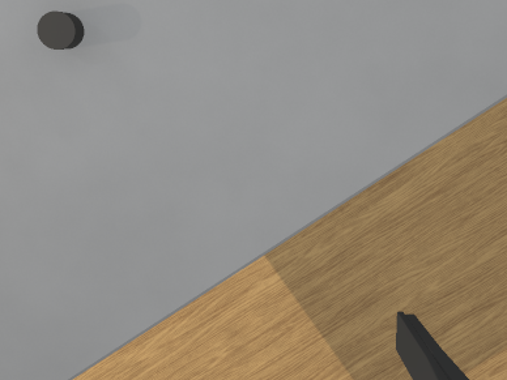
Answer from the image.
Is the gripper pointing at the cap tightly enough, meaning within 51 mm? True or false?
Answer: false
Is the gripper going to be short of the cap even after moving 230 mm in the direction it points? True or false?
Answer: false
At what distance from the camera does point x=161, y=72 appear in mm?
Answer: 233
